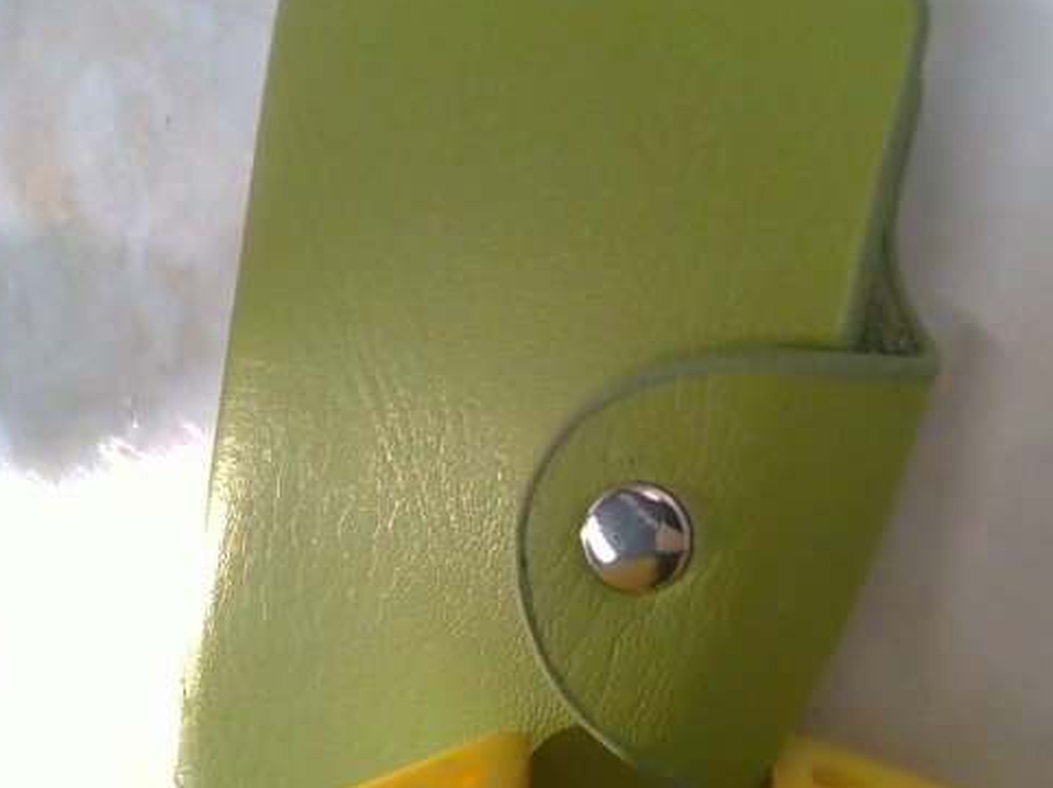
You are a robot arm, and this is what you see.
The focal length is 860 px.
the silver snap span across ... 1.0 centimeters
the silver snap depth estimate ... 7.6 centimeters
